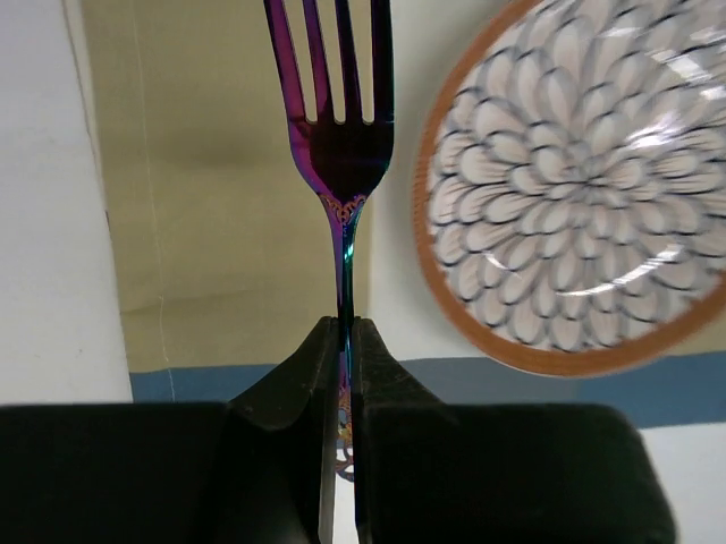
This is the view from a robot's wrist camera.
Distance (pixel (503, 61), pixel (455, 31)) (m): 0.03
pixel (314, 513) observed depth (m): 0.07
distance camera to pixel (503, 61) (m): 0.19
deeper of pixel (530, 238) and pixel (57, 87): pixel (530, 238)
pixel (101, 26) observed depth (m): 0.18
pixel (246, 231) depth estimate (m): 0.22
pixel (455, 31) camera range (m): 0.20
